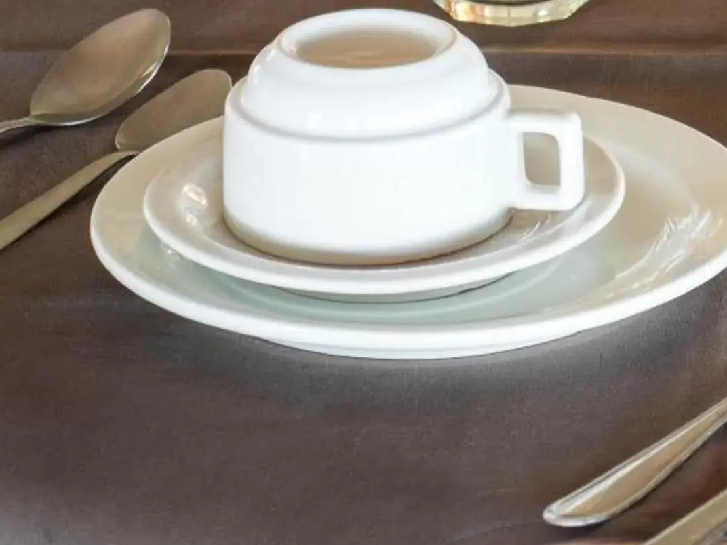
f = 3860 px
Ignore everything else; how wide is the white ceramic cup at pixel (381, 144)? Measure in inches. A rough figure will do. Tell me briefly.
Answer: roughly 3 in
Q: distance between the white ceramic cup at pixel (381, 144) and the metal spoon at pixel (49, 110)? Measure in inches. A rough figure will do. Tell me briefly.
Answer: roughly 8 in
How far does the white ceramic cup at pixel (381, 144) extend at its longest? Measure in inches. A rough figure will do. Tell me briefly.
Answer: Roughly 4 in.
